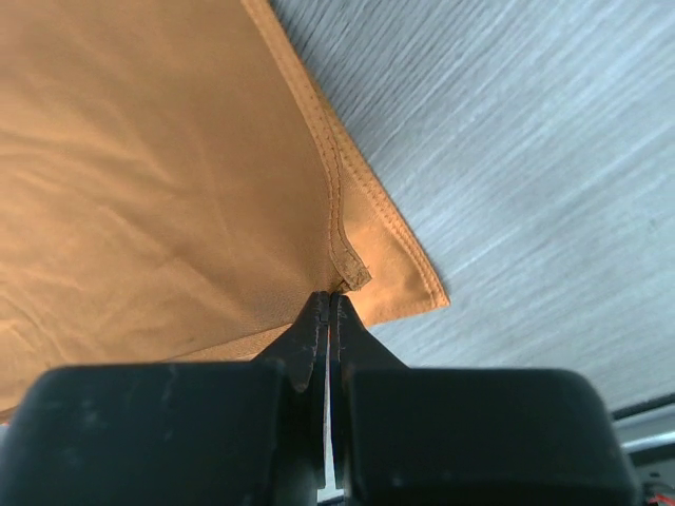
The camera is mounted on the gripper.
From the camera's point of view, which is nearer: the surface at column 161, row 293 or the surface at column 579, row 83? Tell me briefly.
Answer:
The surface at column 579, row 83 sits closer.
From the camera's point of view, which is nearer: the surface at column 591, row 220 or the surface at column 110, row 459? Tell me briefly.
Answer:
The surface at column 110, row 459 sits closer.
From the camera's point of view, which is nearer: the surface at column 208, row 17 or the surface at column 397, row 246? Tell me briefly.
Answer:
The surface at column 208, row 17 sits closer.
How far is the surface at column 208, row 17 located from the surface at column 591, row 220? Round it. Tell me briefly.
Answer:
7 inches or so.
